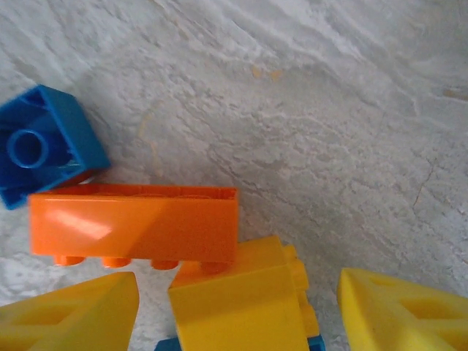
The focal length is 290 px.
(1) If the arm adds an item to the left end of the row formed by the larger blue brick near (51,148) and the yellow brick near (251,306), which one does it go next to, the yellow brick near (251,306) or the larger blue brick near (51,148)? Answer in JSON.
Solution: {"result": "the larger blue brick"}
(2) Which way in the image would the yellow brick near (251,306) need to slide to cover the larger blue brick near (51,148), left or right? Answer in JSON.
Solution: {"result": "left"}
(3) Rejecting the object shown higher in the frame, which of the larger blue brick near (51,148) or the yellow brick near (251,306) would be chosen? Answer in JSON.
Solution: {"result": "the yellow brick"}
